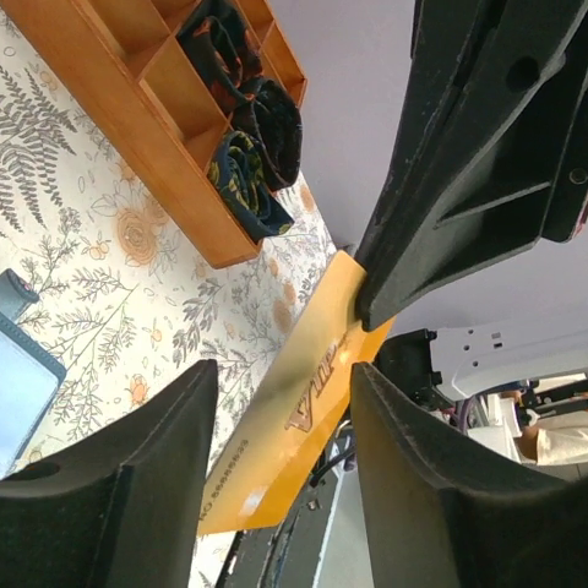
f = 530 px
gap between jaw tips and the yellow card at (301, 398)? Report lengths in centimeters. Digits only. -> 1
